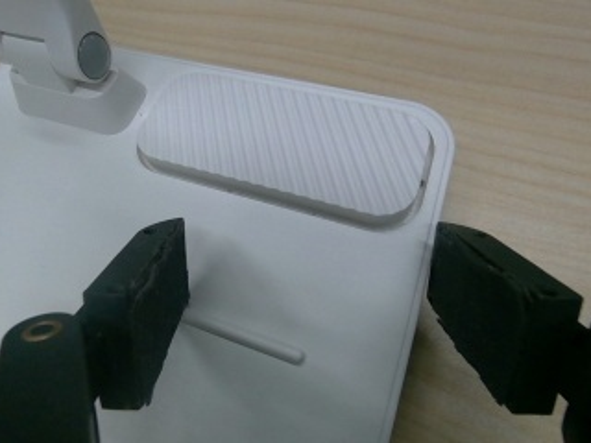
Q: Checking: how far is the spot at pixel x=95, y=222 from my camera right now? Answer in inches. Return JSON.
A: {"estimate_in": 4.1}
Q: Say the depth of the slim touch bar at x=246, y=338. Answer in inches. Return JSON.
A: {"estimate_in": 3.4}
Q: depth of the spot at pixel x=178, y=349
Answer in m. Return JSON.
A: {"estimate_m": 0.087}
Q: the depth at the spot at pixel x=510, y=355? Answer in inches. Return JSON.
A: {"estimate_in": 2.6}
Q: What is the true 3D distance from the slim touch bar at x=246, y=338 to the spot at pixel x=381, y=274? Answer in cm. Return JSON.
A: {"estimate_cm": 3.3}
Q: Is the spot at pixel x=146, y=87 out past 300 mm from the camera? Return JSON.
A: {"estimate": false}
